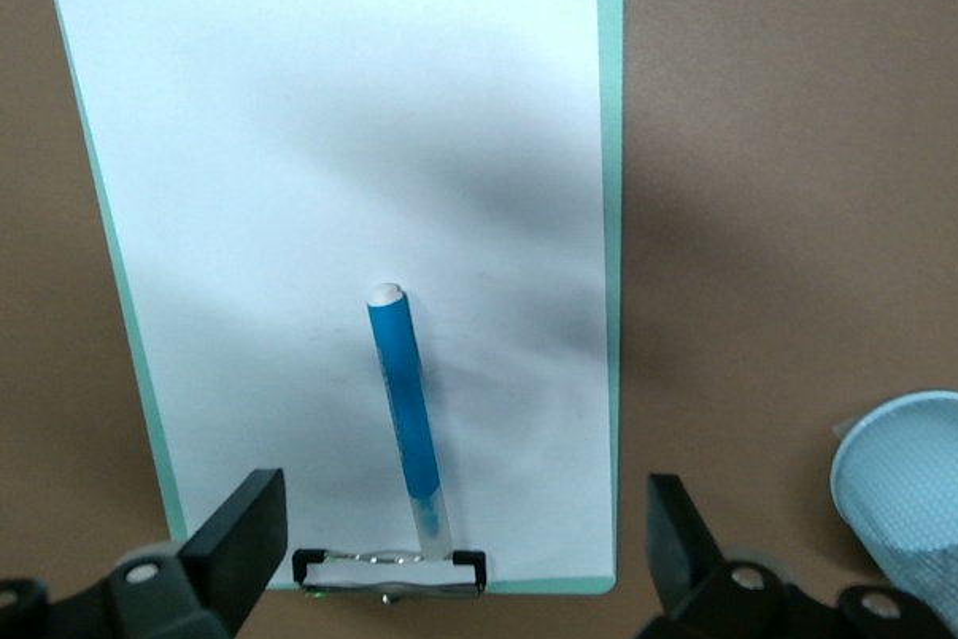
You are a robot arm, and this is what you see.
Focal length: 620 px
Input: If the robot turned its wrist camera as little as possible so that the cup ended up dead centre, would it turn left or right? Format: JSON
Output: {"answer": "right"}
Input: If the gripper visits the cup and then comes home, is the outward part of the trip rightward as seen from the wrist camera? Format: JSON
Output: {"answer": "yes"}
